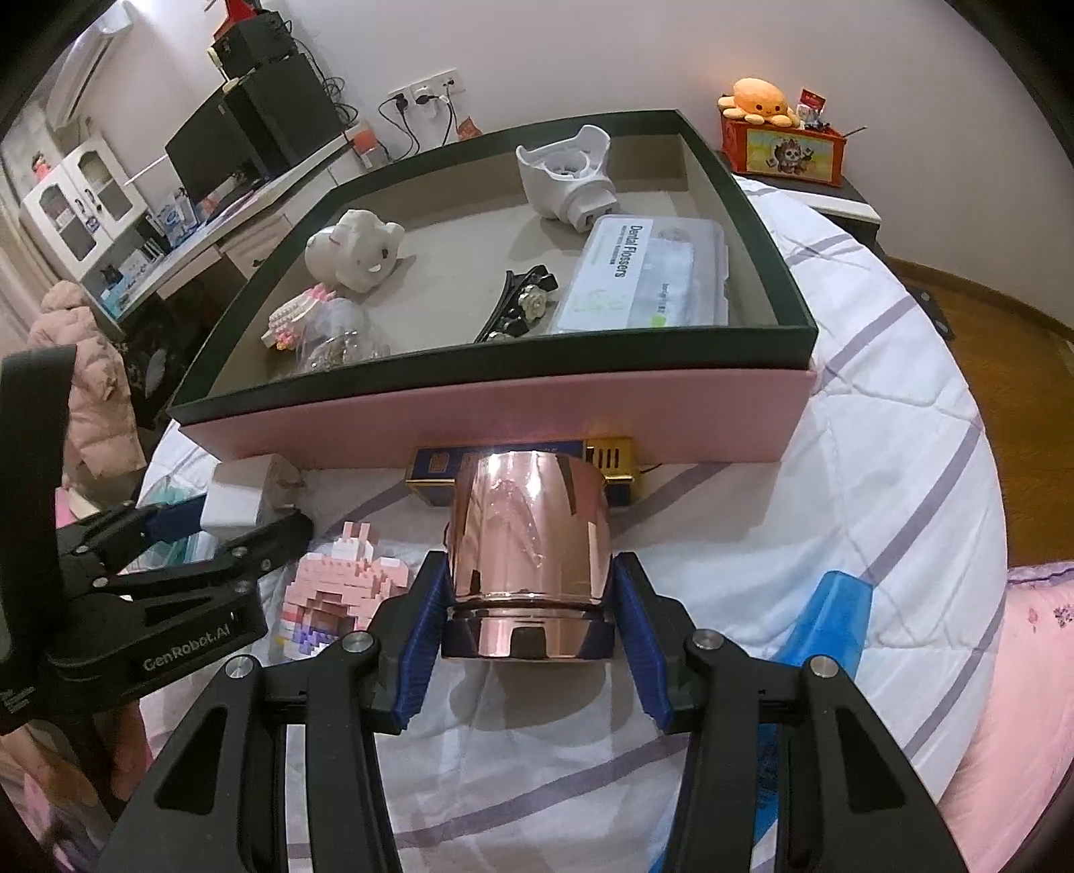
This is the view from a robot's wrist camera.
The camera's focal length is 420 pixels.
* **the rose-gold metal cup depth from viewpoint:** 100mm
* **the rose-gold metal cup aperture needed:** 42mm
